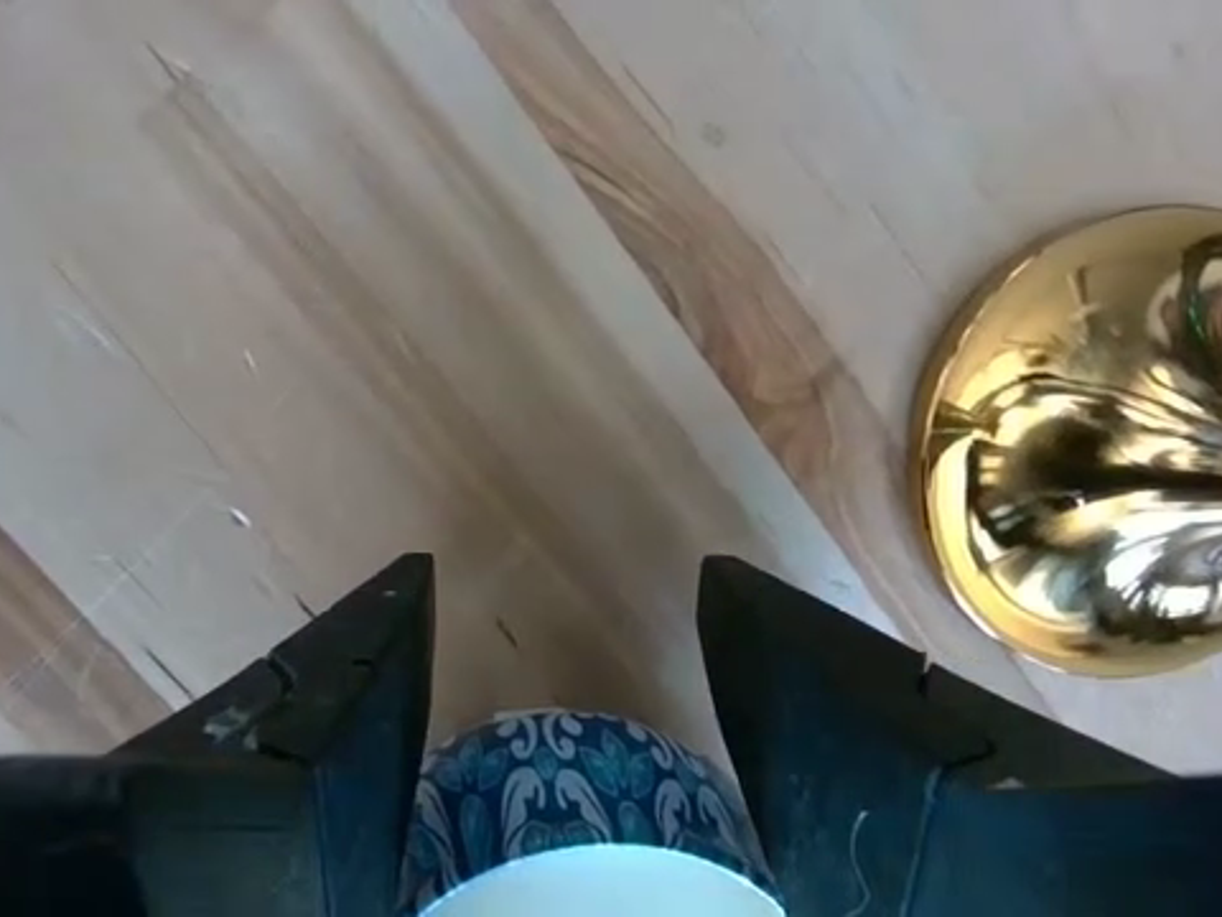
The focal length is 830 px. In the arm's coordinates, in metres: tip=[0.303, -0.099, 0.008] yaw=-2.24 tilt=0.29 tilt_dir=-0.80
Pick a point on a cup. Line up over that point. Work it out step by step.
Cup: at (571, 816)
Spot straight below the gripper: (570, 600)
Error right in the picture ≈ -0.004 m
Error up in the picture ≈ -0.015 m
Picture right, in the arm's axes = (cos(yaw), sin(yaw)) = (cos(-2.24), sin(-2.24)) = (-0.620, -0.784)
Picture up, in the arm's axes = (-sin(yaw), cos(yaw)) = (0.784, -0.620)
Move = error right × picture right + error up × picture up = -0.004 × (-0.620, -0.784) + (-0.015) × (0.784, -0.620) = (-0.009, 0.012) m
Goal = tip + move = (0.303, -0.099) + (-0.009, 0.012) = (0.294, -0.087) m
Distance to move = √((-0.009)² + 0.012²) = 0.015 m
Lined up before the move (within 0.02 m)? 0.015 < 0.02, so yes
